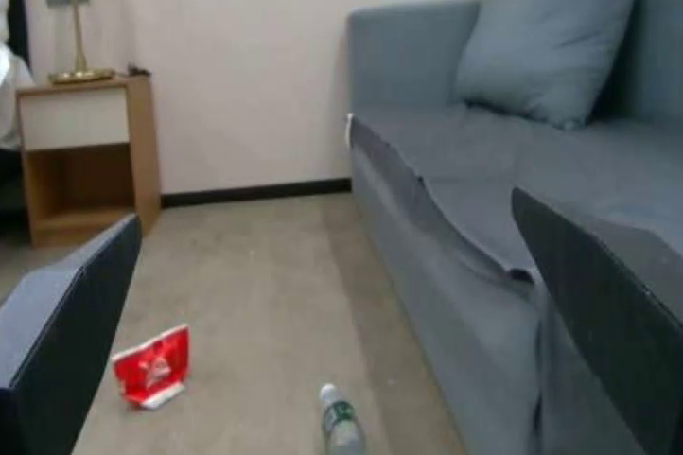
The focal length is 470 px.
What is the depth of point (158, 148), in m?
1.965
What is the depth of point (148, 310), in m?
1.220
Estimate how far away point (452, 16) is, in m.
1.744
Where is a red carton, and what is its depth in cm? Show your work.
Location: (152, 366)
Endpoints: (120, 388), (189, 356)
Size in the image = sqrt((189 - 120)**2 + (388 - 356)**2) = 76 px
Actual size ~ 14.0 cm
Distance from the camera = focal length * actual size / size in the image = 470 * 14.0 / 76 = 86.6 cm
